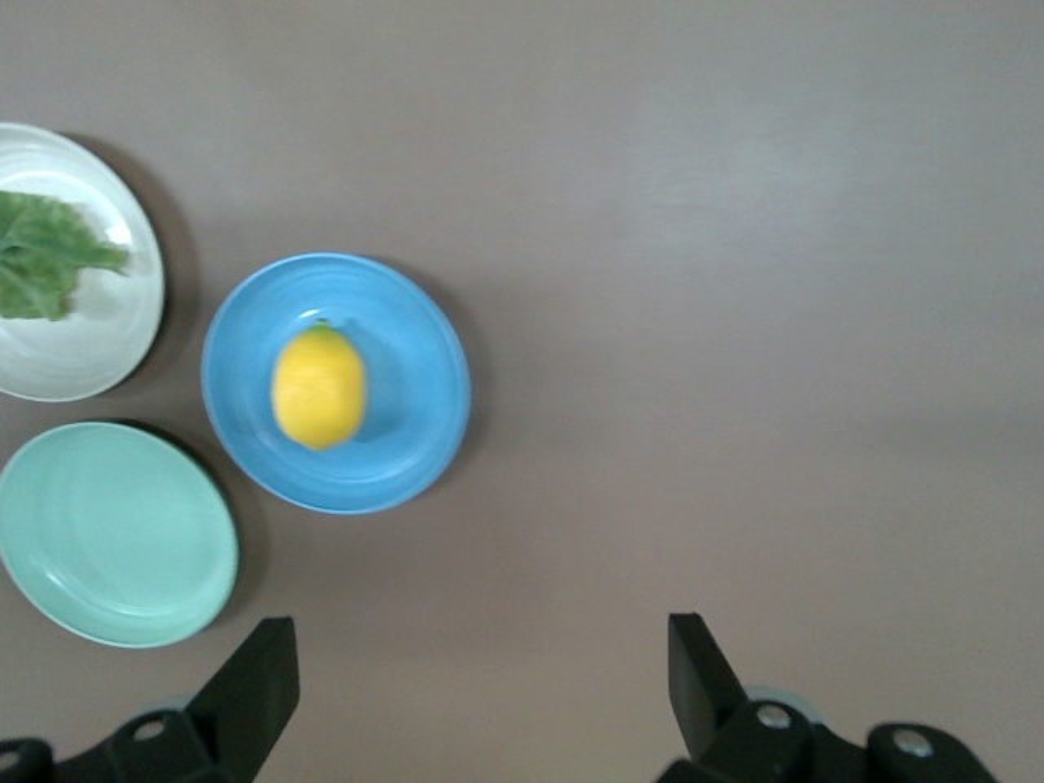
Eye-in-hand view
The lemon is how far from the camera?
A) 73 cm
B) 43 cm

B

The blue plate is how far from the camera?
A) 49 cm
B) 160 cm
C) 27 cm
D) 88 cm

A

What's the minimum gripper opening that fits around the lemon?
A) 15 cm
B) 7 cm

B

